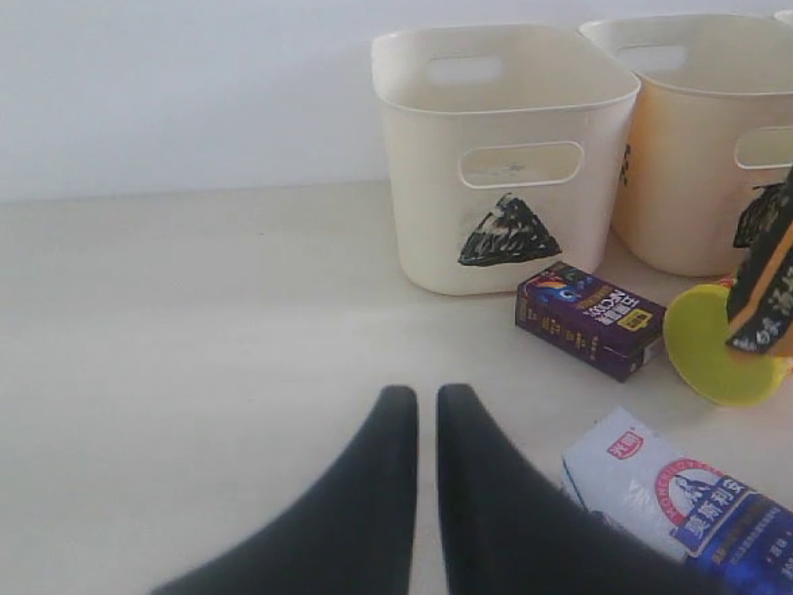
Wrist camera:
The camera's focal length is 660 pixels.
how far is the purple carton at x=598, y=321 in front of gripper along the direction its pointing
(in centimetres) Around 26.4 cm
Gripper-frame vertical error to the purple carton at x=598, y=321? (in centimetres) Down by 9.2 cm
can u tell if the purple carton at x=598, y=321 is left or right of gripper Right
